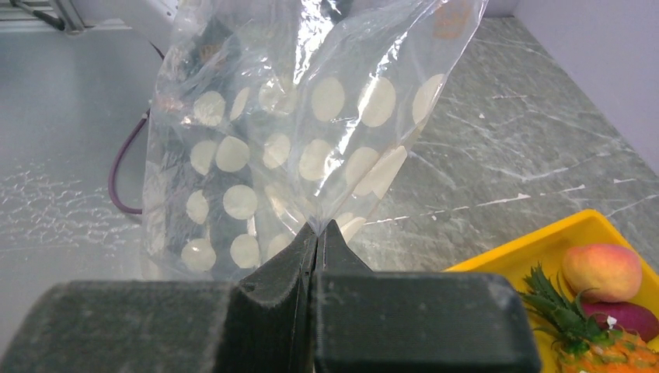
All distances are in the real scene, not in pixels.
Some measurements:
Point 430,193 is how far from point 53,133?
58.5 cm.
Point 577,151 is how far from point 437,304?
72.8 cm.
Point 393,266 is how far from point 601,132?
52.4 cm.
